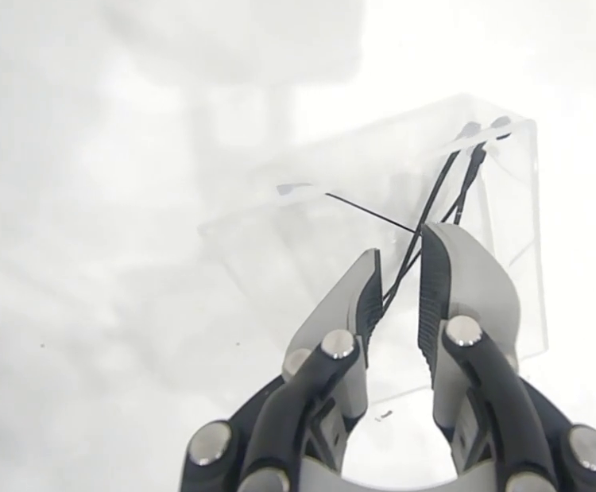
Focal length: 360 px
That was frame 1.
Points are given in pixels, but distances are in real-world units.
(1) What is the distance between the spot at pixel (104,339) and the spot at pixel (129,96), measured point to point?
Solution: 10.6 cm
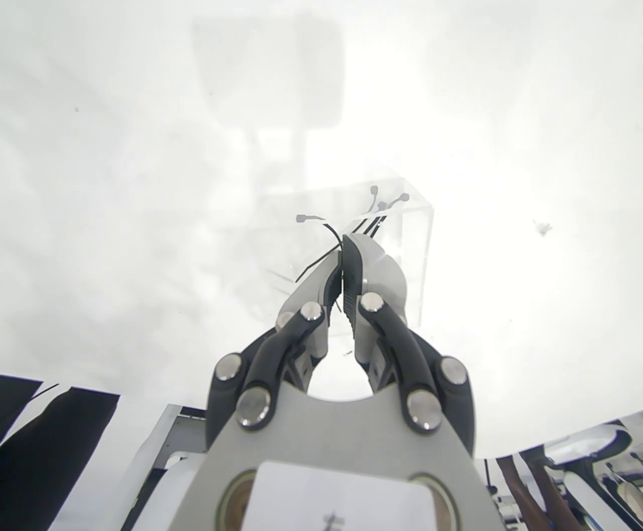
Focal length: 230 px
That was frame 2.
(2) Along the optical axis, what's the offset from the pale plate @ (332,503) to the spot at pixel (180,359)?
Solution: 19.2 cm
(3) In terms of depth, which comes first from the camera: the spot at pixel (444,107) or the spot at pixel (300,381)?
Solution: the spot at pixel (300,381)
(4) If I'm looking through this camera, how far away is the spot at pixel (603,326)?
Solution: 23.2 cm
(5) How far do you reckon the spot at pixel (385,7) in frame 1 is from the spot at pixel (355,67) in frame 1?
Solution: 1.9 cm
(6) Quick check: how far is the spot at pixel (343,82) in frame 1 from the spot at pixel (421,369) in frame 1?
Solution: 14.8 cm
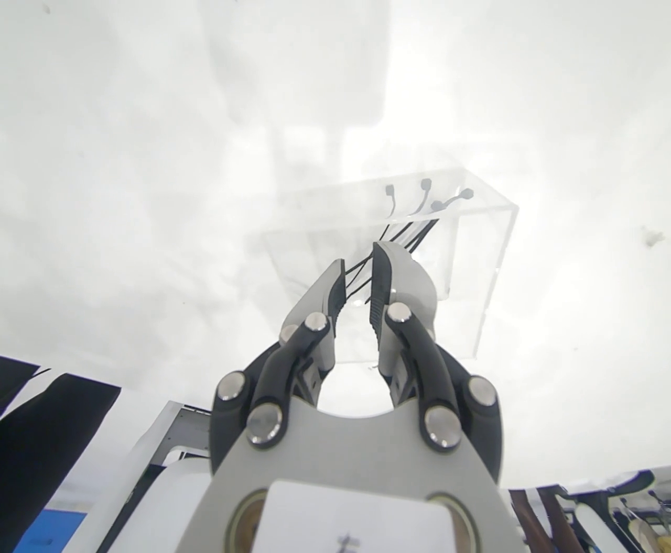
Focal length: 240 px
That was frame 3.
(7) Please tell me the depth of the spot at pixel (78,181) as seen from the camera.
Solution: 12.0 cm
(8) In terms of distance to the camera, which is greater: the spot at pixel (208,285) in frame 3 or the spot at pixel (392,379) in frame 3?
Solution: the spot at pixel (208,285) in frame 3
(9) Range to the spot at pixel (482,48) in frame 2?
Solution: 10.6 cm
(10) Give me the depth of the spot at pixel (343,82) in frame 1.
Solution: 11.7 cm
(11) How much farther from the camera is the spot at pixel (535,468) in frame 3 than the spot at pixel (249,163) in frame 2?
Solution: 24.4 cm
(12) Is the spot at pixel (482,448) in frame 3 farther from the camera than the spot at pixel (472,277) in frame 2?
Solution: no
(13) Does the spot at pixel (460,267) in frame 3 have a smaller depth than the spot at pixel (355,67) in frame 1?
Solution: no
